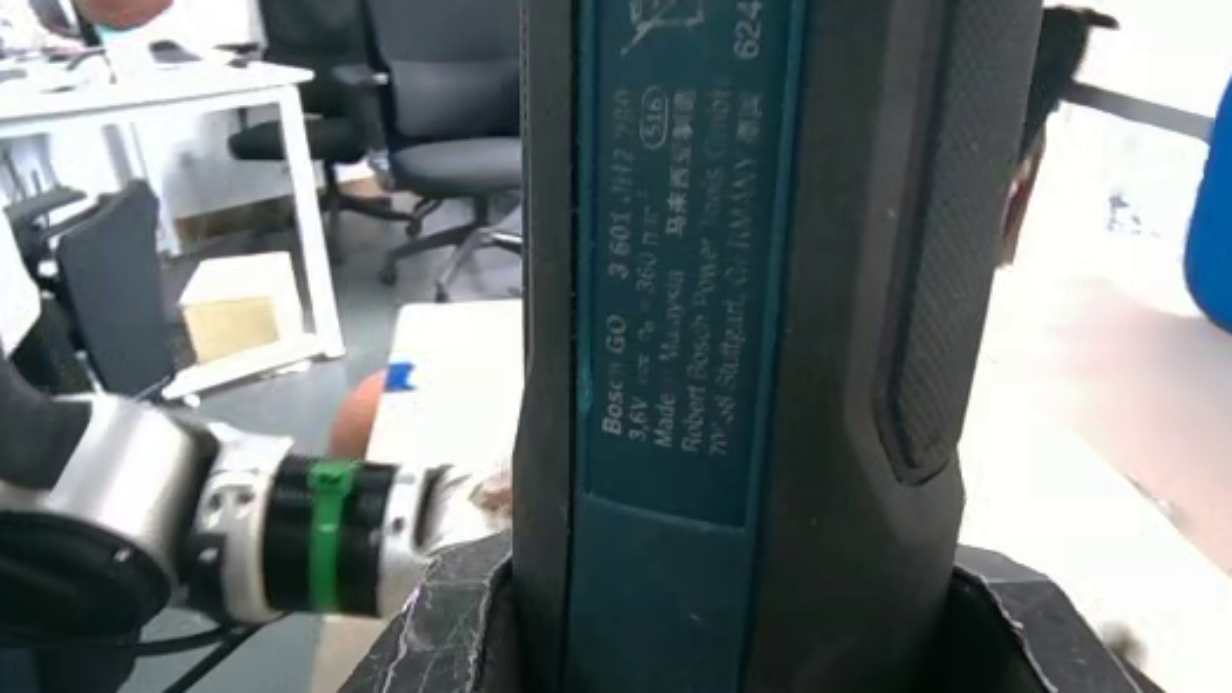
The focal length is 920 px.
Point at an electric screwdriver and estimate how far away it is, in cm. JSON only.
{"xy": [779, 83], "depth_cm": 5.6}
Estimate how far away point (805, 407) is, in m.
0.061
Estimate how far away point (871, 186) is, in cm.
5.8
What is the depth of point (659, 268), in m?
0.060
